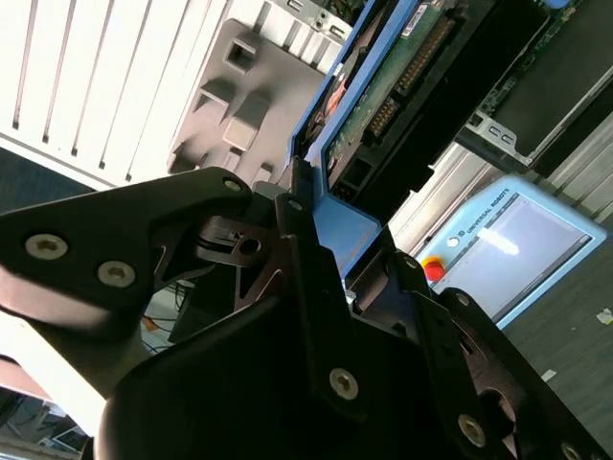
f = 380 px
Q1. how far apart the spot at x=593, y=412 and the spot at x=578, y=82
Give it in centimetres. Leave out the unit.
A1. 257.7

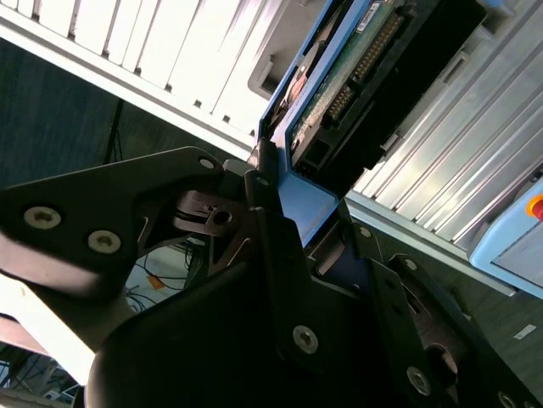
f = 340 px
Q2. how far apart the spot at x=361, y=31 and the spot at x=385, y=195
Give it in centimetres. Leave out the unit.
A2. 38.4

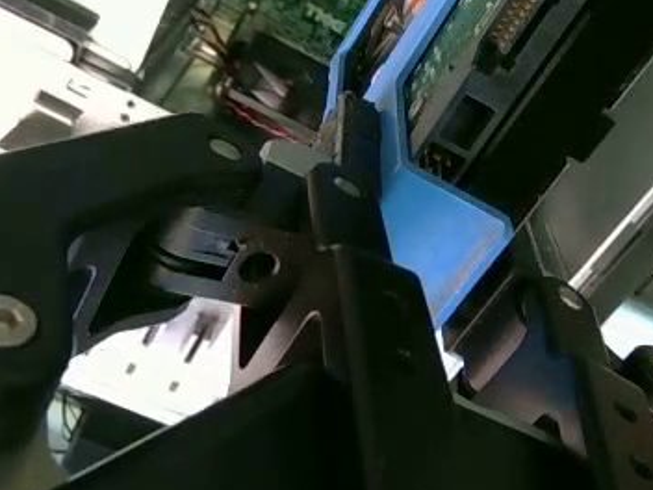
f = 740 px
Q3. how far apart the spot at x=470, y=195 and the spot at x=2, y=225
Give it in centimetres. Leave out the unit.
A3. 8.6

